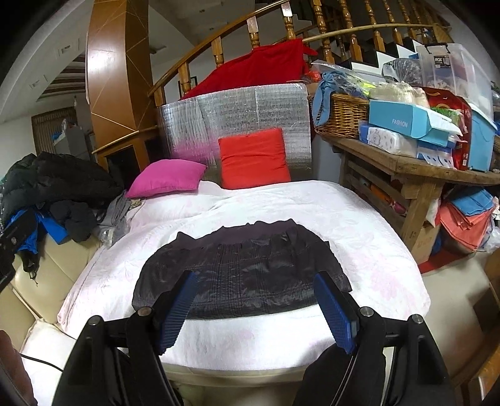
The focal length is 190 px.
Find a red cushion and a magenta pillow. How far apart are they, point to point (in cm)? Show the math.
Red cushion: at (254, 160), depth ≈ 113.5 cm
Magenta pillow: at (165, 175), depth ≈ 88.4 cm
Difference in the image plane ≈ 47.0 cm
Depth difference = 113.5 − 88.4 = 25.1 cm
Total distance = √(difference in the image plane² + depth difference²) = √(47.0² + 25.1²) = 53.3 cm
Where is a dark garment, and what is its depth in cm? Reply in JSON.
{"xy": [259, 268], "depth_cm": 45.2}
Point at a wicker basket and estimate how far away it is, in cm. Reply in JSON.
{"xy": [347, 110], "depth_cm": 72.9}
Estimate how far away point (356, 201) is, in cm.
79.7
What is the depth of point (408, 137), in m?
0.474
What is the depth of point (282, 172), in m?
1.128
